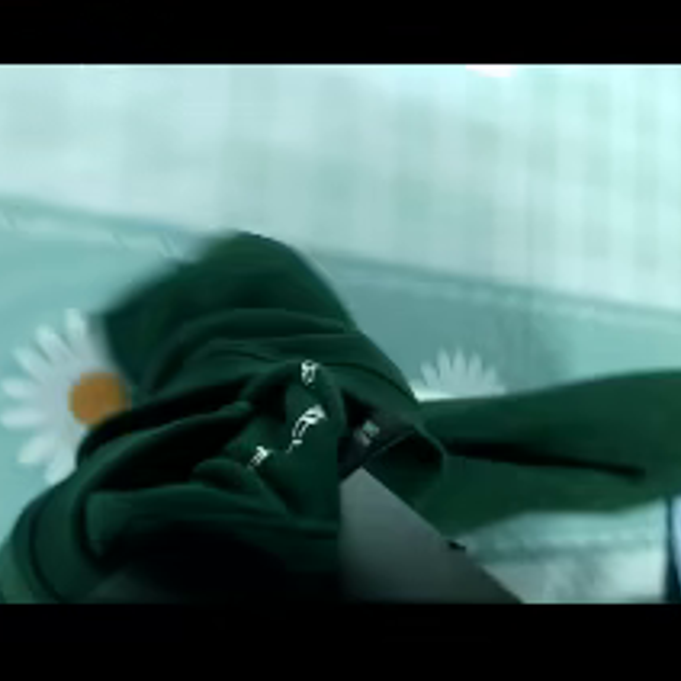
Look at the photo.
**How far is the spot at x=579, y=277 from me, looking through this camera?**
759 mm.

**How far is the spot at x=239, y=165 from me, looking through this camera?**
578 mm.

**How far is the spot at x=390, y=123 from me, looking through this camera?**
659 mm.

